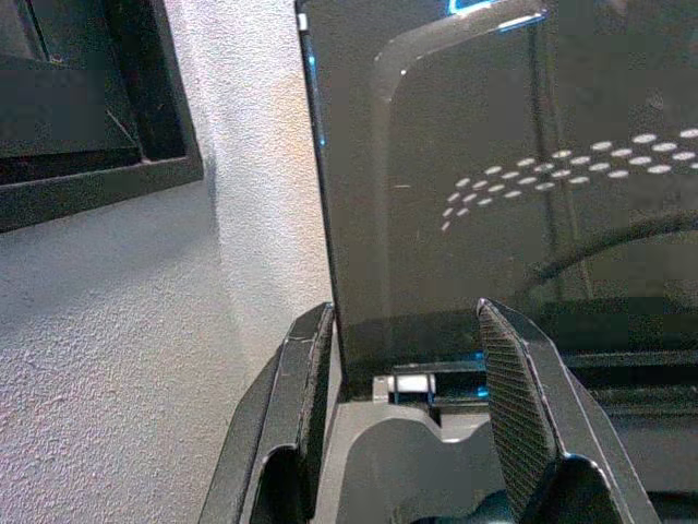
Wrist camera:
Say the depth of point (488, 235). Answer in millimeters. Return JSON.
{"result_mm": 313}
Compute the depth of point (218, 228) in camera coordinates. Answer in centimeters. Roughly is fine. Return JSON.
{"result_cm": 52}
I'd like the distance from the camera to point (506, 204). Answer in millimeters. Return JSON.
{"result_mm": 306}
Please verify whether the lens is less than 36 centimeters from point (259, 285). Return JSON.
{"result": false}
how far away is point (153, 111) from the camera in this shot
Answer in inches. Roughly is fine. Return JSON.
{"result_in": 17}
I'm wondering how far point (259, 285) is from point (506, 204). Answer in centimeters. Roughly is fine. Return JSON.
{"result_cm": 36}
